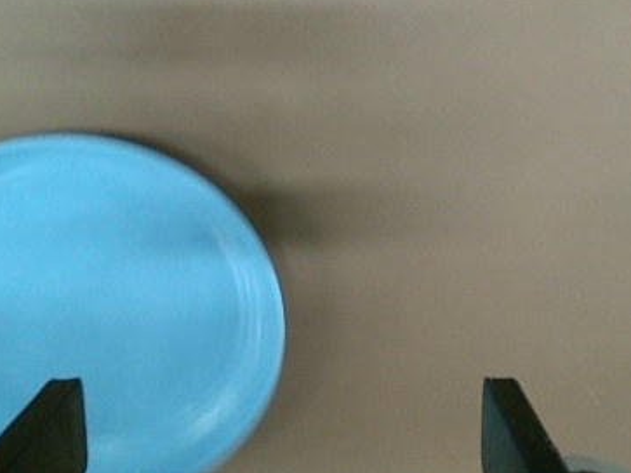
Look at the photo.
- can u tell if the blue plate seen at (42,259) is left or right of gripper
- Left.
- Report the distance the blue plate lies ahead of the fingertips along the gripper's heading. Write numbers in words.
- One hundred sixty-three millimetres.
